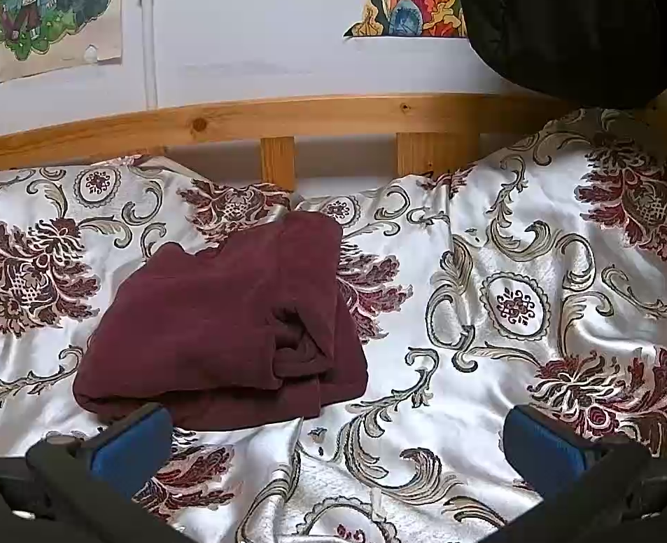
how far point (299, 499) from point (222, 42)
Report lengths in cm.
~68.1 centimeters.
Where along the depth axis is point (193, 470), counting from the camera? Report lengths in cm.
~32.2 centimeters.
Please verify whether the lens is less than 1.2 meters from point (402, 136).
Yes.
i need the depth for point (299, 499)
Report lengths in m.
~0.292 meters.
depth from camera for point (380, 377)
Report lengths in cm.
~42.9 centimeters.
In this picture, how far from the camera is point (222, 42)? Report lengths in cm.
~73.8 centimeters.
